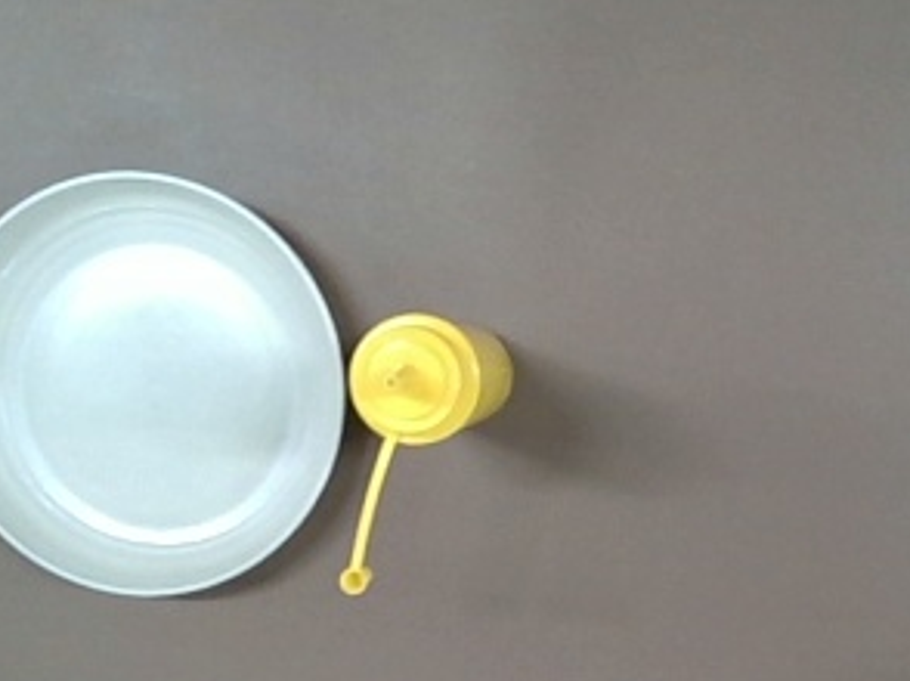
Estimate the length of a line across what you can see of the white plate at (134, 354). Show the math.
Real span: about 19.6 cm
Edge pixels: (137, 174), (137, 592)
Span in pixels = 592 - 174 = 418 px
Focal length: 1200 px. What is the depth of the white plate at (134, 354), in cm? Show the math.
Depth = focal length * real span / span in pixels = 1200 * 19.6 / 418 = 56.3 cm
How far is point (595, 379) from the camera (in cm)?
56.7
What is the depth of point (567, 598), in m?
0.584
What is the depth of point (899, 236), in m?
0.550
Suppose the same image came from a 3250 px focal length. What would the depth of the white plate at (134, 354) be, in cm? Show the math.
Depth = focal length * real span / span in pixels = 3250 * 19.6 / 418 = 152.4 cm
